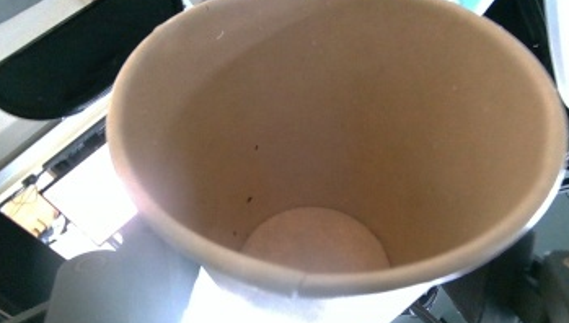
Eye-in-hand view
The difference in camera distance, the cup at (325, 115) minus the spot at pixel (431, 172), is 2.3 cm.
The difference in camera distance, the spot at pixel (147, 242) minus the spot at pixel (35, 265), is -88.5 cm.
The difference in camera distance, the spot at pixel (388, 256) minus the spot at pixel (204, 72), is 4.6 cm.
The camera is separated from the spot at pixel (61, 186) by 154.8 cm.
